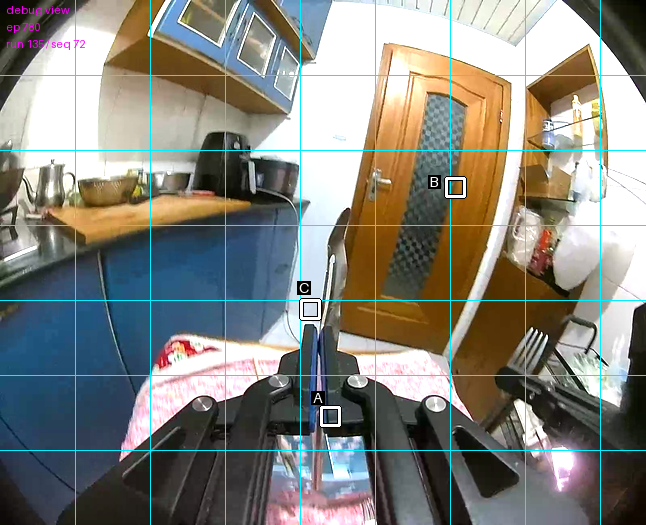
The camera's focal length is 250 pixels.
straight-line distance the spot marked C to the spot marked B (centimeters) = 122.0
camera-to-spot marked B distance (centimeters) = 123.3
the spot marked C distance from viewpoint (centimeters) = 169.1
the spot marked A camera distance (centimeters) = 6.7
